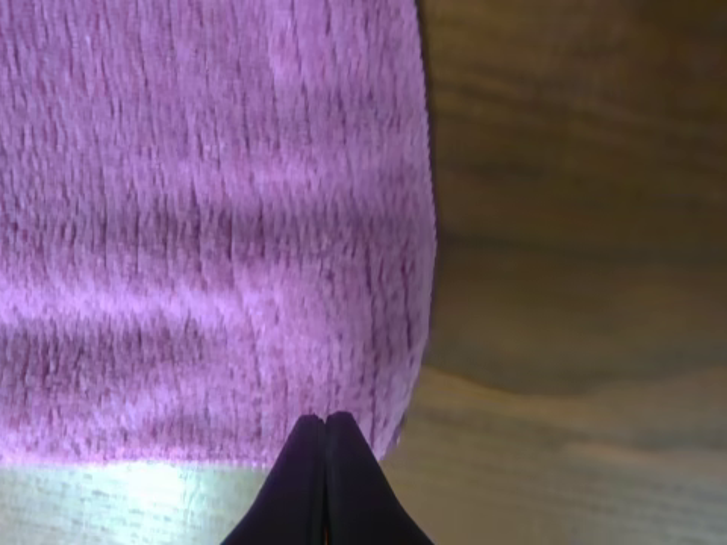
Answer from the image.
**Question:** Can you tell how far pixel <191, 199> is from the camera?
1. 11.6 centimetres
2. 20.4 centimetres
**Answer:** 1

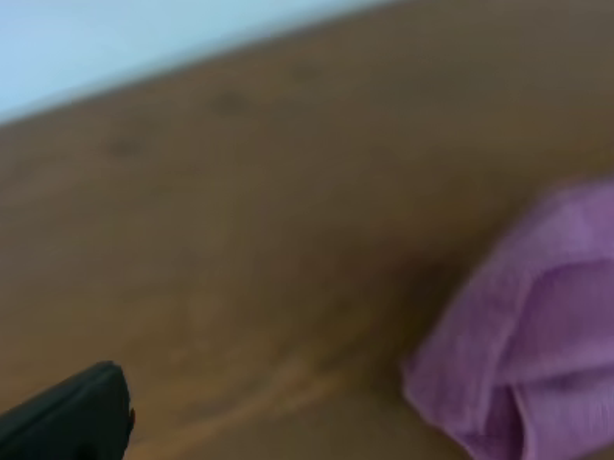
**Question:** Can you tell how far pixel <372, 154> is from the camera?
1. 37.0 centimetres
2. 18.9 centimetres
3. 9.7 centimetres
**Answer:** 1

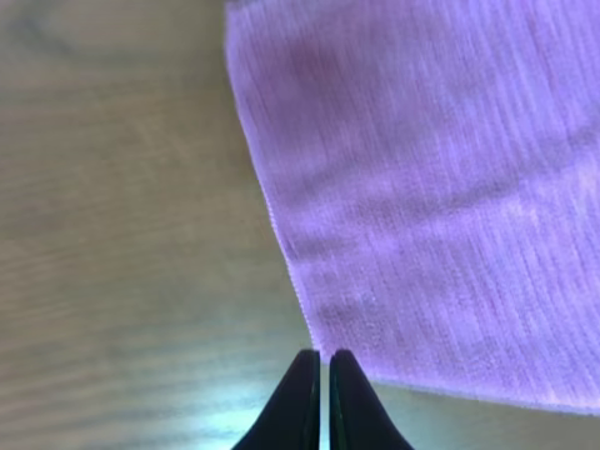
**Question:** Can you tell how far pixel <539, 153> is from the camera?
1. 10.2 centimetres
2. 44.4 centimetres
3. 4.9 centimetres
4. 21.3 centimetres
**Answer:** 4

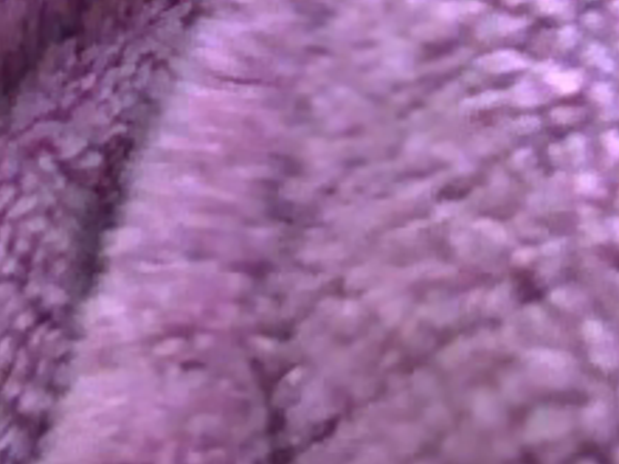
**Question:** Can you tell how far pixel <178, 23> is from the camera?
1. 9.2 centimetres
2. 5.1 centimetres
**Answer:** 1

